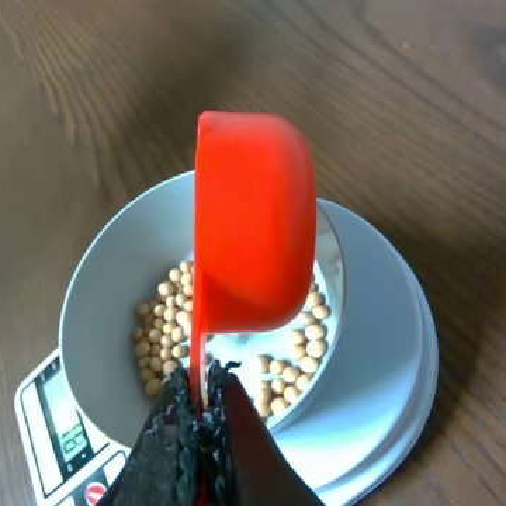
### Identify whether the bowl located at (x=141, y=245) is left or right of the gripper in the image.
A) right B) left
B)

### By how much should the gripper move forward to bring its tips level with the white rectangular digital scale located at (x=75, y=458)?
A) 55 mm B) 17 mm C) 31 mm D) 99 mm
D)

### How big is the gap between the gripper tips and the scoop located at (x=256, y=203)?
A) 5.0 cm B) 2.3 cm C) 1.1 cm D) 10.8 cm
A)

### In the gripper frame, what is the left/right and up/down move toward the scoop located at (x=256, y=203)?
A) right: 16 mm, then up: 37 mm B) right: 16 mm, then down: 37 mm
A)

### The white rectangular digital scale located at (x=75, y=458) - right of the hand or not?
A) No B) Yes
A)

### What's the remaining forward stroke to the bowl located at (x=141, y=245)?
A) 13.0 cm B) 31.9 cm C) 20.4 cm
A)

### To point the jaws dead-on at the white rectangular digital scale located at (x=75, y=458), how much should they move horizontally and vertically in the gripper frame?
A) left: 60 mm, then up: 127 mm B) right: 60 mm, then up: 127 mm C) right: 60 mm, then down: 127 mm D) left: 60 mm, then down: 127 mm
D)

